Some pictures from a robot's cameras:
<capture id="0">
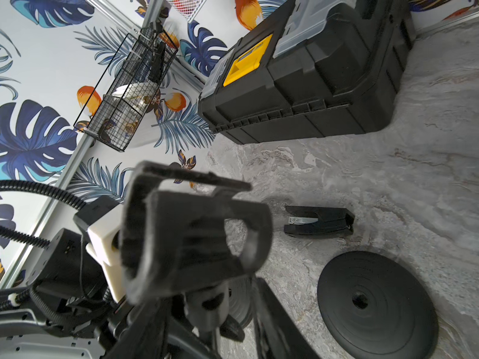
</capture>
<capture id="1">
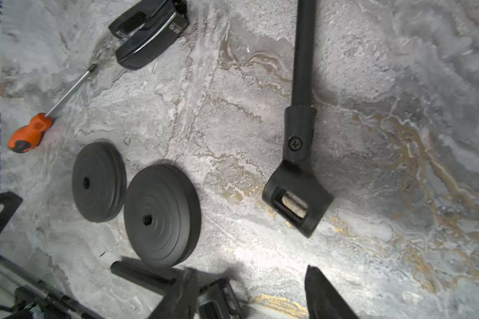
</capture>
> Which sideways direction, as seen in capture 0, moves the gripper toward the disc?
Right.
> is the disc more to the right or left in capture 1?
Left.
